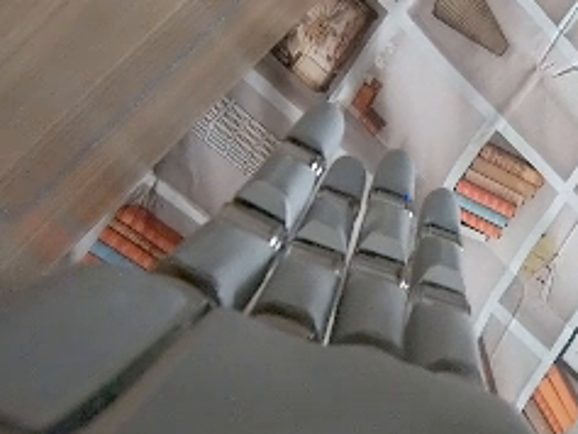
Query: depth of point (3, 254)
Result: 557 millimetres
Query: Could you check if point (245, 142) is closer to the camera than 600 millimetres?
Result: No
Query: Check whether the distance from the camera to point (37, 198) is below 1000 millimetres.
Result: Yes
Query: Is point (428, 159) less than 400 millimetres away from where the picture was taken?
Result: No
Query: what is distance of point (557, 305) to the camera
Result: 778 millimetres
